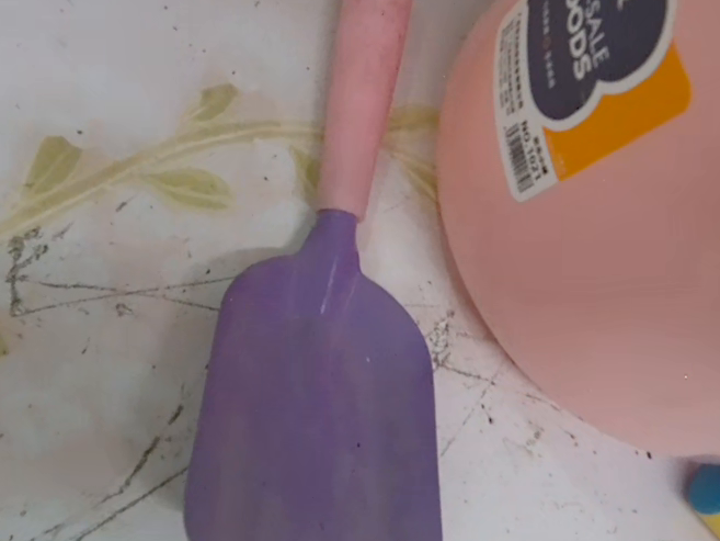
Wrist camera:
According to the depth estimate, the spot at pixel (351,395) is 9.0 in from the camera.
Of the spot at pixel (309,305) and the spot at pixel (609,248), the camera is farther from the spot at pixel (309,305).
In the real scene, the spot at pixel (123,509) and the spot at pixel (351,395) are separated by 2.8 in, point to point.
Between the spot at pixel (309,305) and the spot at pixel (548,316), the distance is 2.8 in.
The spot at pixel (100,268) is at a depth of 8.5 in.
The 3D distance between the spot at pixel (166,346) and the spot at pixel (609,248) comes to 4.9 in.
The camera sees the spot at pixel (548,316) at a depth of 8.6 in.
